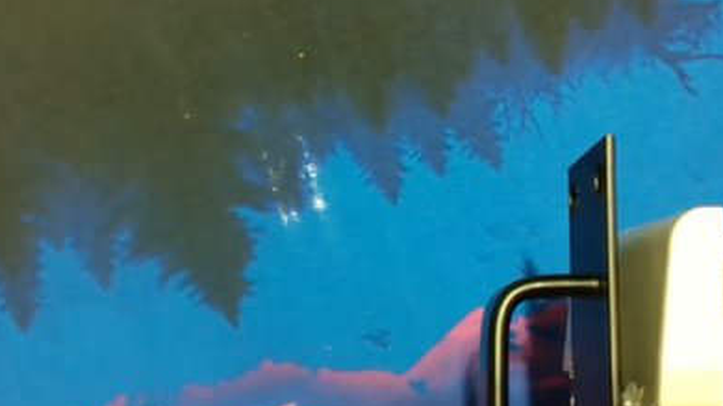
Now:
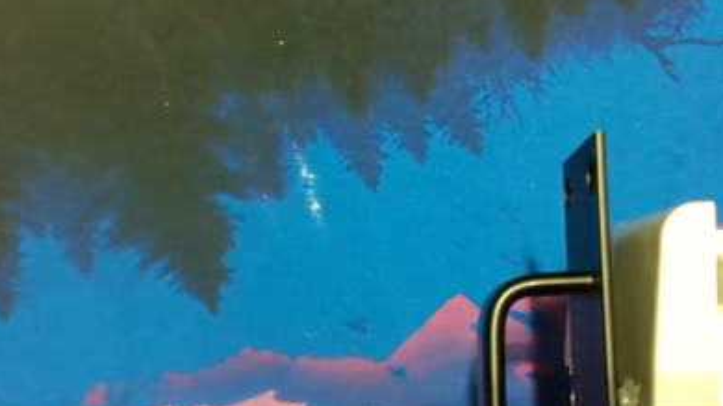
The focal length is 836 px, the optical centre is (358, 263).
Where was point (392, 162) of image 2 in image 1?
[412, 175]
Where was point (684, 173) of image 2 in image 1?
[703, 187]
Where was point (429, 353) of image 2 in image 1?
[448, 365]
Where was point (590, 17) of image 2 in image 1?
[609, 31]
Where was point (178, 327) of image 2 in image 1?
[198, 339]
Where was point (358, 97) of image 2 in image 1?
[378, 109]
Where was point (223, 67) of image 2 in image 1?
[243, 79]
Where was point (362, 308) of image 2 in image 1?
[382, 321]
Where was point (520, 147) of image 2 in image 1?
[539, 160]
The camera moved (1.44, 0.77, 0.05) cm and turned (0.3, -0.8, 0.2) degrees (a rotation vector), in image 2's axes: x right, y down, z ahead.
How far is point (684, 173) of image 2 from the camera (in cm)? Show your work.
In image 1: (703, 187)
Lens distortion: small
Corrected for the turn = (703, 187) rotated by (-0.3, 0.8, -0.2) degrees = (716, 190)
Shift in x = 716 - 684 = 32 px
Pixels from centre = 716 - 358 = 358 px
Depth = (focal length · move right - pixels from centre · move ahead) / shift = (836 · 1.44 - 358 · 0.05) / 32 = (1203.84 - 17.9) / 32 = 1185.94 / 32 = 37.1 cm
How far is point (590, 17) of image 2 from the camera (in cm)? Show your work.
In image 1: (609, 31)
Lens distortion: small
Corrected for the turn = (609, 31) rotated by (-0.3, 0.8, -0.2) degrees = (621, 34)
Shift in x = 621 - 590 = 31 px
Pixels from centre = 621 - 358 = 263 px
Depth = (focal length · move right - pixels from centre · move ahead) / shift = (836 · 1.44 - 263 · 0.05) / 31 = (1203.84 - 13.15) / 31 = 1190.69 / 31 = 38.4 cm
